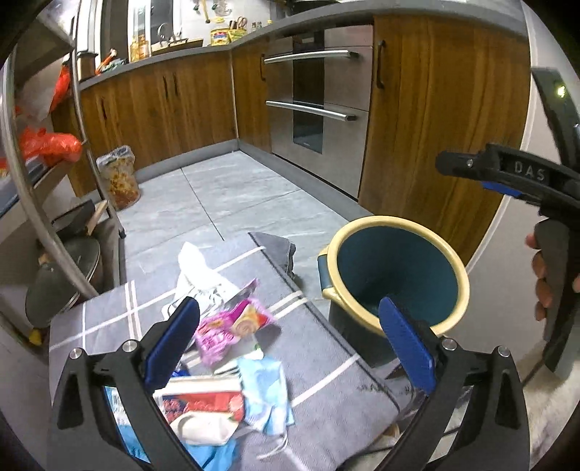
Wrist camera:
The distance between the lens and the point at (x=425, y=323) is 77 mm.
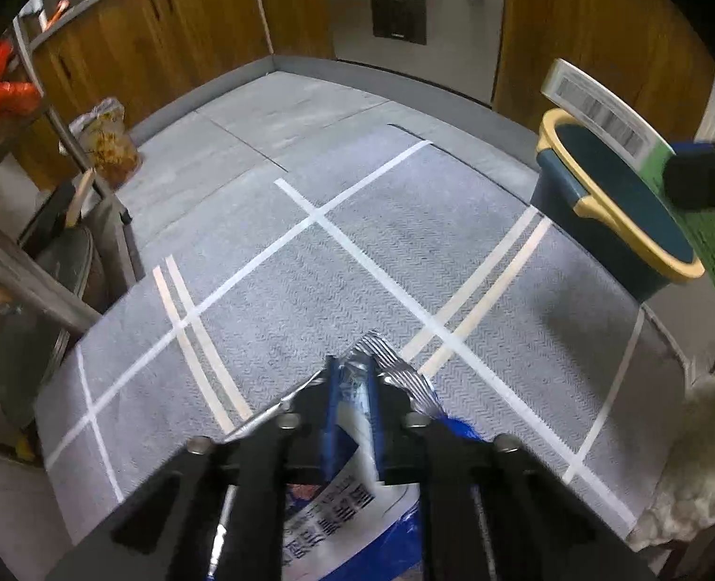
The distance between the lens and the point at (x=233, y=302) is 185 mm.
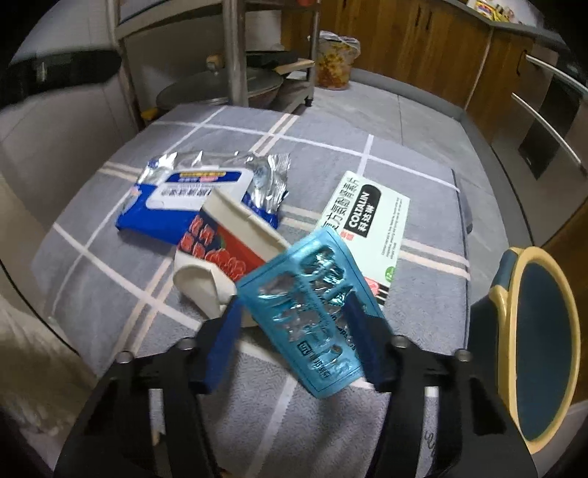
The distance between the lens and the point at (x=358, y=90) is 1028 mm.
